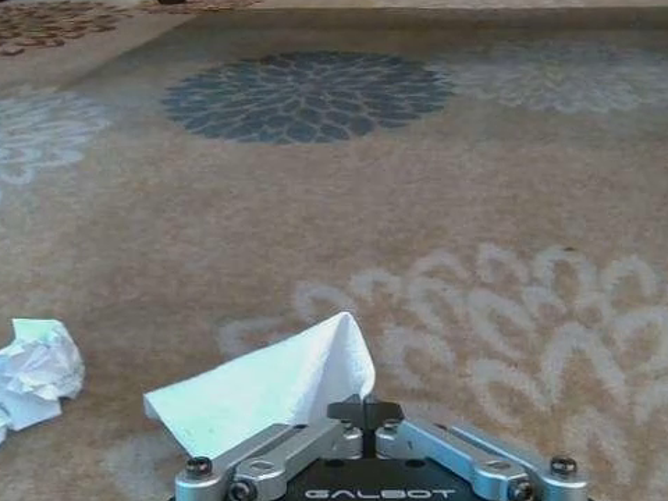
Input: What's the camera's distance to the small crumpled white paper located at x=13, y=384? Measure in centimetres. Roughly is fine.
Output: It's about 26 centimetres away.
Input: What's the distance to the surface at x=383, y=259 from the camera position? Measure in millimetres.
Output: It's roughly 387 millimetres from the lens.
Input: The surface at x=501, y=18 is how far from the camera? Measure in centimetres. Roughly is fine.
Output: Around 101 centimetres.
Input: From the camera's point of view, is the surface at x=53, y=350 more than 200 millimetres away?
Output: Yes.
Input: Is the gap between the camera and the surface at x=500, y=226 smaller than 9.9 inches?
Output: No.
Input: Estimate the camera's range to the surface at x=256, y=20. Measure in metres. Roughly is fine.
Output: Roughly 1.09 metres from the viewpoint.
